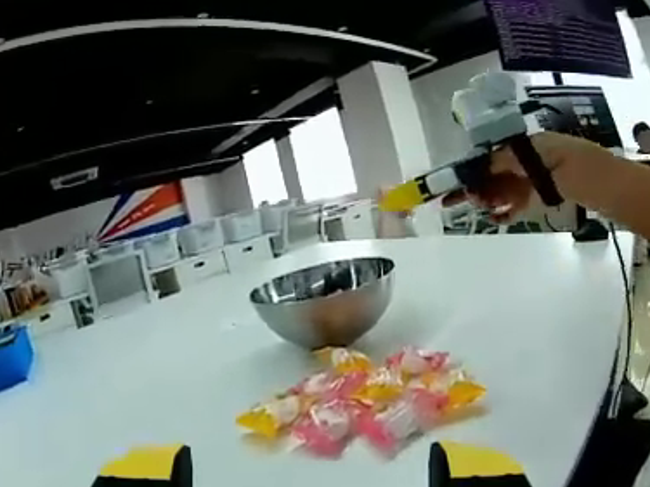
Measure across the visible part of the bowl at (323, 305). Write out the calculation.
Physical span ≈ 16.4 cm
Edges: (257, 313), (391, 297)
Span in the image = √((391 − 257)² + (313 − 297)²) = 135 px
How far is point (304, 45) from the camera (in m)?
3.52
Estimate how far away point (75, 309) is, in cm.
206.4
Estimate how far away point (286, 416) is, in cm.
31.1
